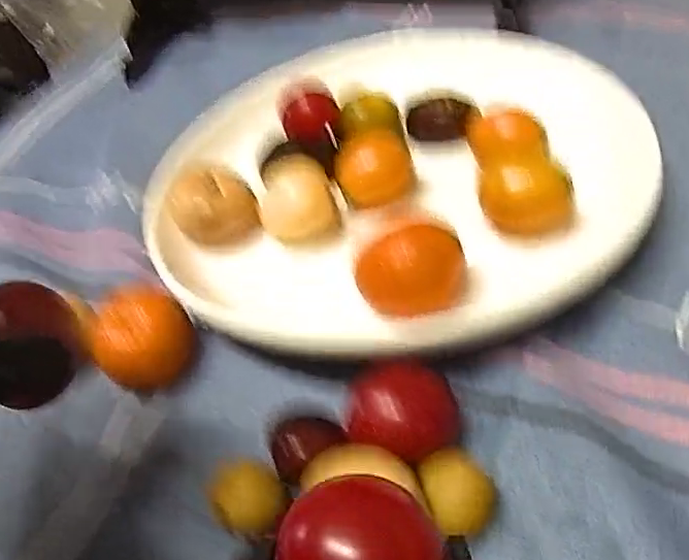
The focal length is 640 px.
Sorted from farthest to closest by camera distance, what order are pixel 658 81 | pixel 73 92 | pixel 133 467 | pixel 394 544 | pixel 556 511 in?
pixel 73 92 > pixel 658 81 > pixel 133 467 > pixel 556 511 > pixel 394 544

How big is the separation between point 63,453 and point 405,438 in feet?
0.545

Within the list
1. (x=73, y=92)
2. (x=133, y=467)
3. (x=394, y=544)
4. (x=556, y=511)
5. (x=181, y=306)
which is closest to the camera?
(x=394, y=544)

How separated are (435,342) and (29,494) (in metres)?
0.194

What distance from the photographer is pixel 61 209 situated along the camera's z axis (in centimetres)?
41.4

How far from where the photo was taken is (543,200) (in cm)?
25.8

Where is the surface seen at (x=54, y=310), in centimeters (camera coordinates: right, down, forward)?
(-9.1, 0.7, 18.4)

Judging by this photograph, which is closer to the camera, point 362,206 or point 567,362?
point 567,362

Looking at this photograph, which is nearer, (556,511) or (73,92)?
(556,511)

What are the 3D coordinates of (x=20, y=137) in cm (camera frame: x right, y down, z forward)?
(-29.3, -14.1, 51.8)

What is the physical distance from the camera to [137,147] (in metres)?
0.439

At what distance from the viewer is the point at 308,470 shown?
207mm

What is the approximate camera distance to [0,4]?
102.9 cm

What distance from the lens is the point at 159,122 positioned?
464 mm

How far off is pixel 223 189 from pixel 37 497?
17.1cm

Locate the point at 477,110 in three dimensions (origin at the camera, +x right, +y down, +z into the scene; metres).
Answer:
(0.072, -0.095, 0.338)

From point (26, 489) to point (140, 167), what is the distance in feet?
0.762

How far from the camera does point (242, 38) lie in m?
0.543

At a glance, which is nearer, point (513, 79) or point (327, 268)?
point (327, 268)

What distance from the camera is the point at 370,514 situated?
0.101 metres

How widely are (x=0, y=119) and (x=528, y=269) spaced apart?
174.6 cm

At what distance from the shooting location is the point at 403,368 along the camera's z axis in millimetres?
219

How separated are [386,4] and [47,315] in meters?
0.449
